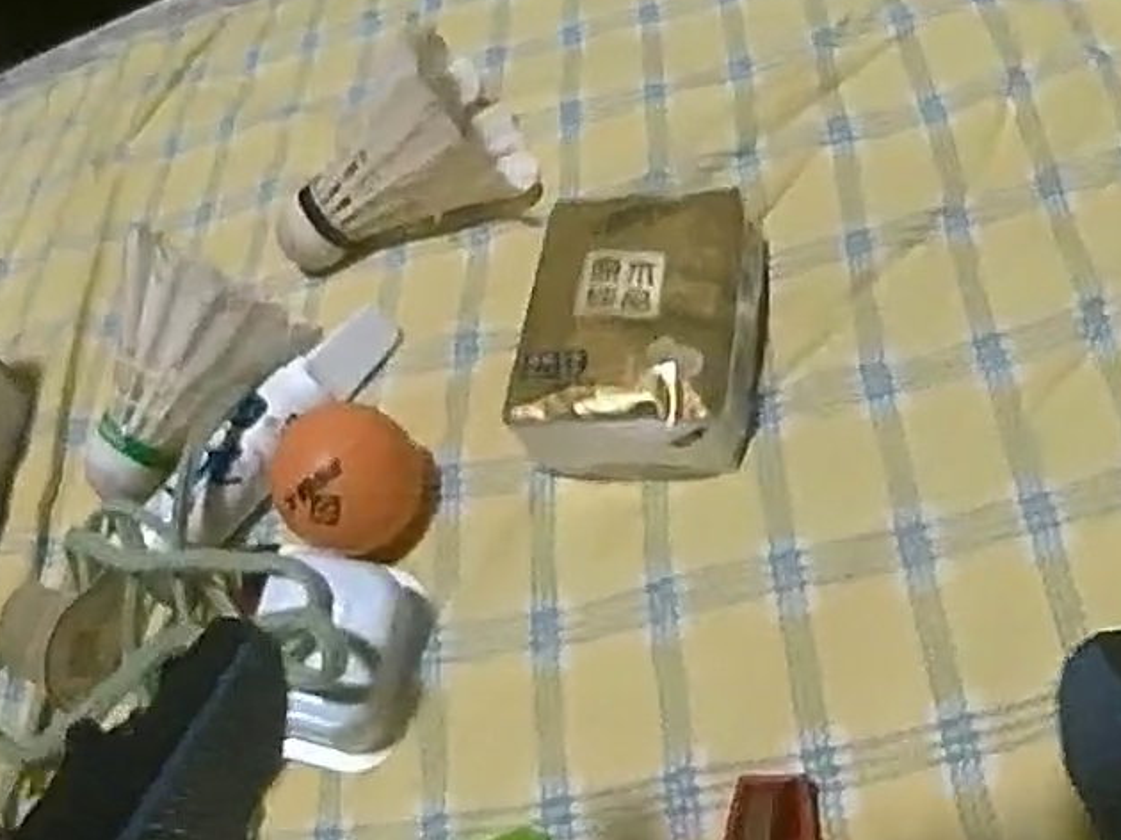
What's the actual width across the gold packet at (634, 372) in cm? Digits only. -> 6
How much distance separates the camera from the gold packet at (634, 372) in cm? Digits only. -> 25
